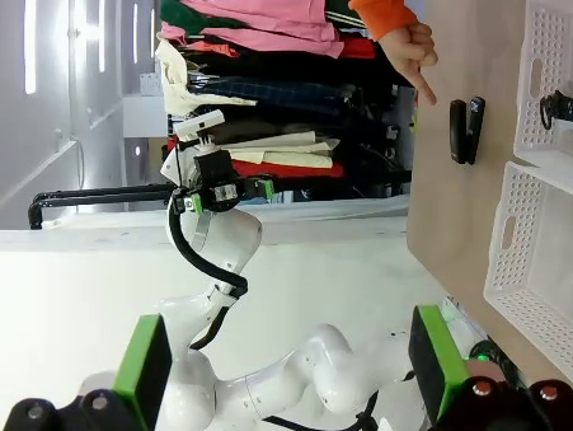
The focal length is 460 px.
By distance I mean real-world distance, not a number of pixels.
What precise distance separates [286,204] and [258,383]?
177.5 centimetres

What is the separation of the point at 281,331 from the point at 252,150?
907 mm

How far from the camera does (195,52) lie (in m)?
1.823

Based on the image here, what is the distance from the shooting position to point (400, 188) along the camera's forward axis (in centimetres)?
290.8

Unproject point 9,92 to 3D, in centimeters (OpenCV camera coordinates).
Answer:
(-178.1, -76.6, 252.2)

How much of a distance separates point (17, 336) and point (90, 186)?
292.4cm

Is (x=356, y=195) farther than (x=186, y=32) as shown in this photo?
Yes

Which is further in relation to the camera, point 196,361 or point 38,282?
point 38,282

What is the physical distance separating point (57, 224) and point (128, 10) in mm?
4958

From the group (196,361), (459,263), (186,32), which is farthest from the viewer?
(186,32)

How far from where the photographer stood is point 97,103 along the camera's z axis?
5003 millimetres

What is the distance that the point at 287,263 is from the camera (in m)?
2.166

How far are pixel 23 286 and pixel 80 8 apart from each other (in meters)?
3.352

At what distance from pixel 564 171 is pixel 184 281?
5.601 feet

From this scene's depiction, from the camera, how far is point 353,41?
6.040 ft

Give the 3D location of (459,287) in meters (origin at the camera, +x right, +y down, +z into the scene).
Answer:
(0.336, 0.144, 0.854)

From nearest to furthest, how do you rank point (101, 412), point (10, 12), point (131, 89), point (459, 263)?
point (101, 412) < point (459, 263) < point (10, 12) < point (131, 89)

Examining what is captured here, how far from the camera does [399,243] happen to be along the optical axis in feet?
7.295

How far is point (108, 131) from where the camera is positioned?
18.089 ft

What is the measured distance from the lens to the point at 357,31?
6.242ft

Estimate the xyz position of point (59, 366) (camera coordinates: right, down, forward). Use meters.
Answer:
(-1.135, 0.774, 2.049)

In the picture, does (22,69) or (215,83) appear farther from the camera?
(22,69)

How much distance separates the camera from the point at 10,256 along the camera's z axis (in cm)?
183.3
